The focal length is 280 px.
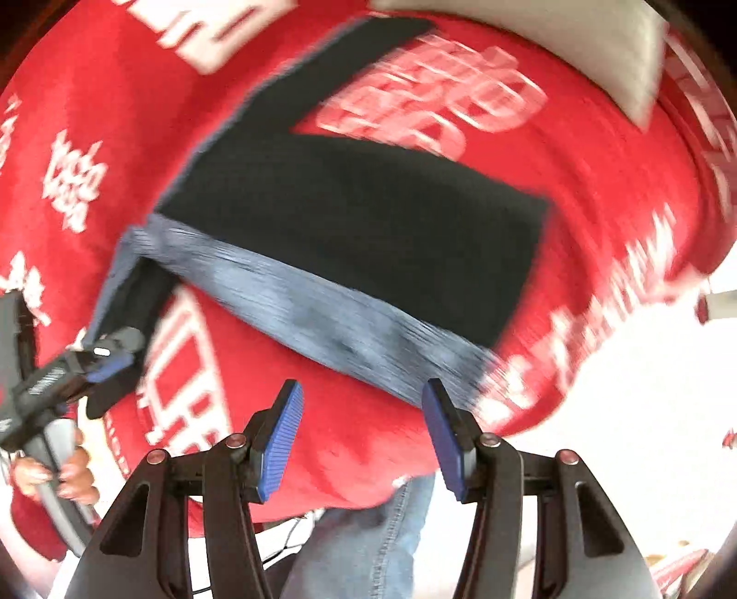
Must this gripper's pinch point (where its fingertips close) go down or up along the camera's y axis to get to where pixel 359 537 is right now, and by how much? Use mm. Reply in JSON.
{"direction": "down", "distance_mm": 283}

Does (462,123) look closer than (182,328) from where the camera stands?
Yes

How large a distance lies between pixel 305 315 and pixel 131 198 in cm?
37.9

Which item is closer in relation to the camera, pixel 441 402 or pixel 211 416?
pixel 441 402

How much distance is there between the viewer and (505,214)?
0.444 ft

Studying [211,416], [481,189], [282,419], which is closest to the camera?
[282,419]

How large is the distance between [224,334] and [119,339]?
149 millimetres

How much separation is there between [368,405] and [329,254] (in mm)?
95

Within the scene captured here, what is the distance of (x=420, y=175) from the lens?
0.154m

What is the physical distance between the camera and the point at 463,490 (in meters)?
0.061

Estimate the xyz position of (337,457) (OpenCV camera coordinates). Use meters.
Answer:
(-0.016, 0.098, 0.172)

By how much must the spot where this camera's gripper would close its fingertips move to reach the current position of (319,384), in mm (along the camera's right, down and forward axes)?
(-28, 11, 49)

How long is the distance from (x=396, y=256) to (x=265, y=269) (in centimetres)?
8.6

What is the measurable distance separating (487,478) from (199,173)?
335 mm

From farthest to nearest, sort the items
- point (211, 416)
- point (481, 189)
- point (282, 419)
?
1. point (211, 416)
2. point (481, 189)
3. point (282, 419)

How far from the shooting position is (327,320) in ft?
0.549

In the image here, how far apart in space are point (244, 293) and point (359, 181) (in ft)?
0.358

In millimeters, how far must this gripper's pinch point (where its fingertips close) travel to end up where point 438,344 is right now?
47

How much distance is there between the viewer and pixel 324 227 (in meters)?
0.173

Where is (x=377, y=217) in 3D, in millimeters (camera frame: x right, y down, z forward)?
(9, -56, 163)

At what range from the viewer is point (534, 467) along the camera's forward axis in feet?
0.201

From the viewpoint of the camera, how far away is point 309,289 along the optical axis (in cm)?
16.8

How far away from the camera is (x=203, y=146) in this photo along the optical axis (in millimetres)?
271

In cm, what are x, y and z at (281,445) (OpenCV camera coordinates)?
(-2.6, 4.4, 8.3)

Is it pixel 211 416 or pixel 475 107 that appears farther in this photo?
pixel 211 416

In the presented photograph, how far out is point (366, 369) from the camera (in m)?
0.164

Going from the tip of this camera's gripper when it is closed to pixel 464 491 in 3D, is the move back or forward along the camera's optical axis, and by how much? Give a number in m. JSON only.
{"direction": "back", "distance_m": 0.069}
